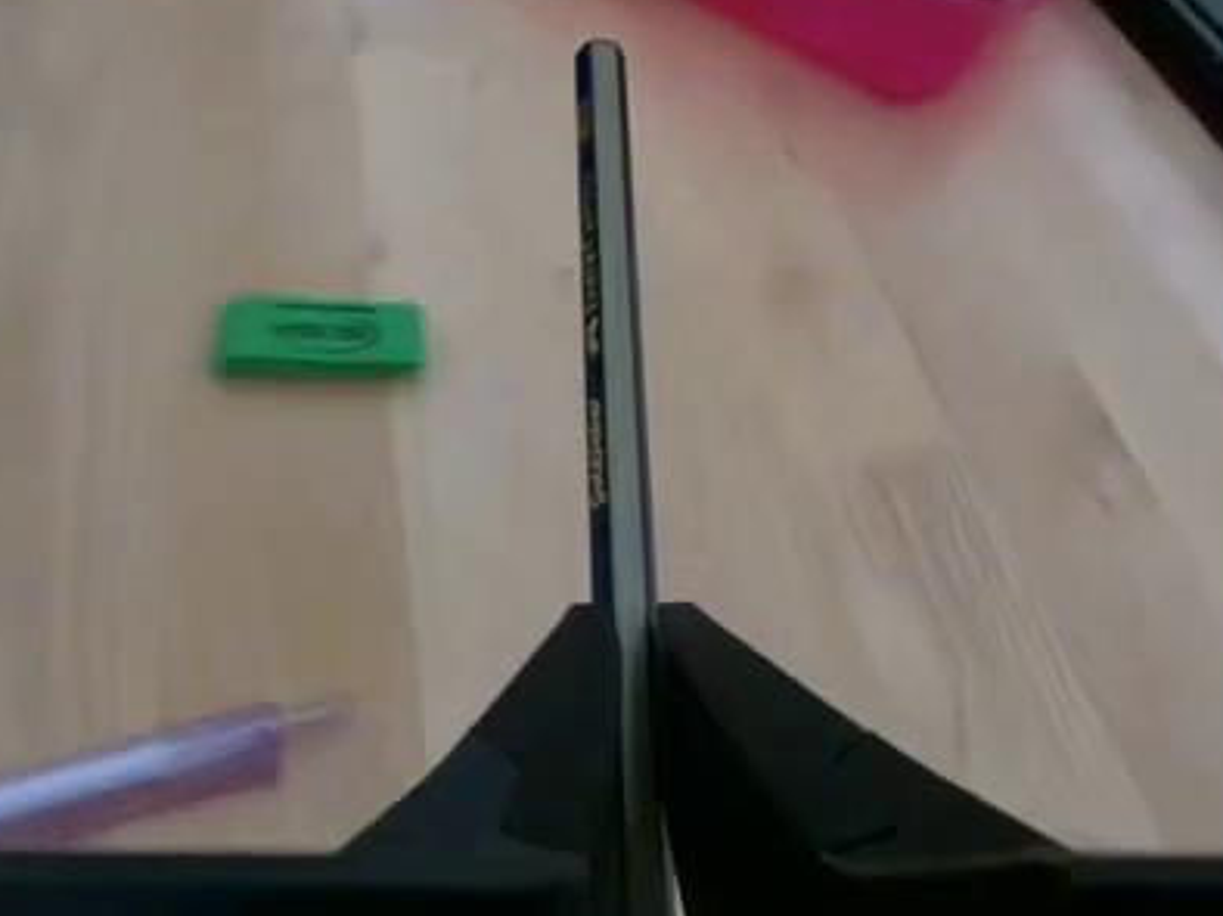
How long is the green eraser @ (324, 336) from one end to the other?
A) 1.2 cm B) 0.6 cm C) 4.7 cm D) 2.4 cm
C
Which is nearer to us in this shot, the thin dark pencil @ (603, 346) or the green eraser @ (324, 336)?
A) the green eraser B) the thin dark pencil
B
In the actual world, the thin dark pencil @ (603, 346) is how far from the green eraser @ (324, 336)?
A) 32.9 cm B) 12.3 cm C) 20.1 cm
B
